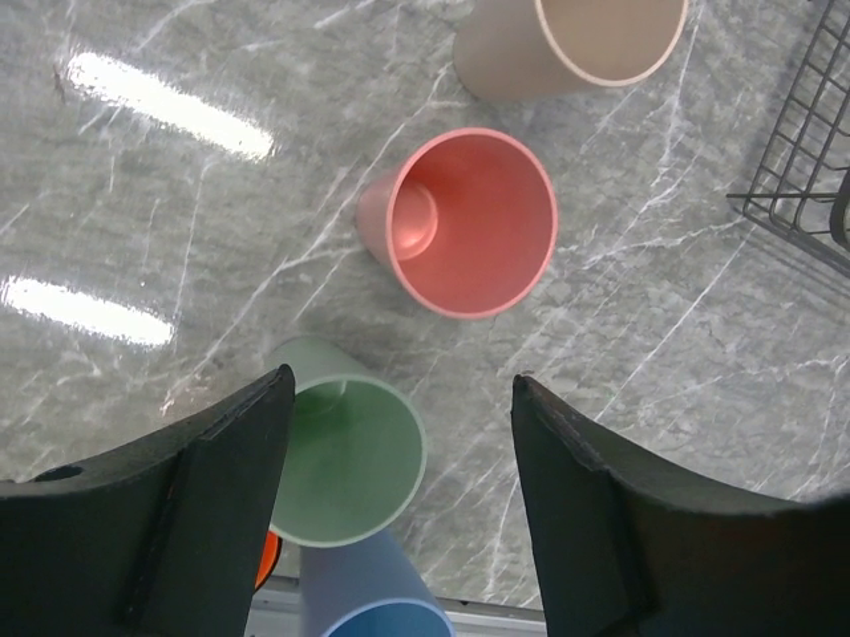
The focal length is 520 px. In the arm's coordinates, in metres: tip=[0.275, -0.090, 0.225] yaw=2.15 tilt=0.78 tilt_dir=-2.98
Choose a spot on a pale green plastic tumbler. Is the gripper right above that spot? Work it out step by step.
Pale green plastic tumbler: at (355, 454)
Where the gripper would land: (297, 291)
Offset right in the image: about 0.018 m
Offset up in the image: about -0.085 m
Image right, in the arm's axes = (cos(yaw), sin(yaw)) = (cos(2.15), sin(2.15)) = (-0.547, 0.837)
Image up, in the arm's axes = (-sin(yaw), cos(yaw)) = (-0.837, -0.547)
Move = offset right * image right + offset up * image up = 0.018 * (-0.547, 0.837) + (-0.085) * (-0.837, -0.547) = (0.061, 0.062) m
Target = tip + move = (0.275, -0.090) + (0.061, 0.062) = (0.336, -0.028) m
Length of the move = sqrt(0.061^2 + 0.062^2) = 0.087 m
Lined up (within 0.02 m)? 0.087 >= 0.02, so no
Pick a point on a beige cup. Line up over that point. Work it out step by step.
Beige cup: at (521, 49)
Where the gripper would land: (297, 291)
Offset right in the image: about 0.100 m
Offset up in the image: about 0.132 m
Image right, in the arm's axes = (cos(yaw), sin(yaw)) = (cos(2.15), sin(2.15)) = (-0.547, 0.837)
Image up, in the arm's axes = (-sin(yaw), cos(yaw)) = (-0.837, -0.547)
Move = offset right * image right + offset up * image up = 0.100 * (-0.547, 0.837) + 0.132 * (-0.837, -0.547) = (-0.165, 0.011) m
Target = tip + move = (0.275, -0.090) + (-0.165, 0.011) = (0.110, -0.079) m
Length of the move = sqrt((-0.165)^2 + 0.011^2) = 0.165 m
Lined up to begin with (within 0.02 m)? 0.165 >= 0.02, so no
